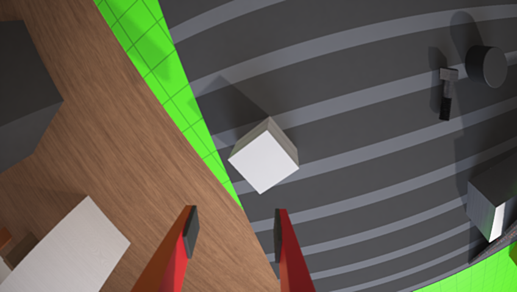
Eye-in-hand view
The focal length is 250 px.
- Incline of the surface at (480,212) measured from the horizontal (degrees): 90 degrees
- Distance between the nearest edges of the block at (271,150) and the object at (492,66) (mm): 163 mm
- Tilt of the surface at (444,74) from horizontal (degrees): 60 degrees
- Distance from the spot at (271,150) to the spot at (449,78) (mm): 145 mm
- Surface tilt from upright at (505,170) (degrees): 0 degrees
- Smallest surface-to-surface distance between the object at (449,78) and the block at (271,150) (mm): 122 mm
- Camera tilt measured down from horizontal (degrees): 67 degrees
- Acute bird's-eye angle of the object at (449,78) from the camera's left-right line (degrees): 86 degrees
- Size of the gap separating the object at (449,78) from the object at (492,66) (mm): 16 mm
